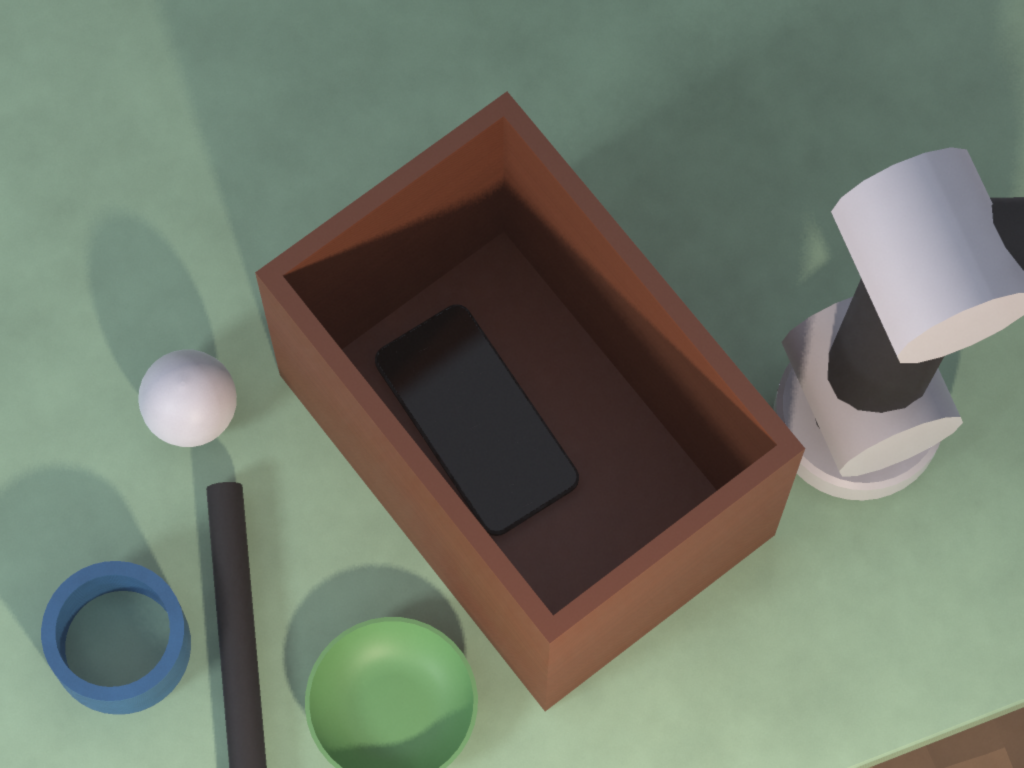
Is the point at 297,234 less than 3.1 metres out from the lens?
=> Yes
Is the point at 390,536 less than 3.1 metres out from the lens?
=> Yes
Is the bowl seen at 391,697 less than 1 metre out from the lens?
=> No
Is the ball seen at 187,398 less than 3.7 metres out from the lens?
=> Yes
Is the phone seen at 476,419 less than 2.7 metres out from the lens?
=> Yes
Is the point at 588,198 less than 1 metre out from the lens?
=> No
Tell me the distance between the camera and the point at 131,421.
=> 2.11 metres
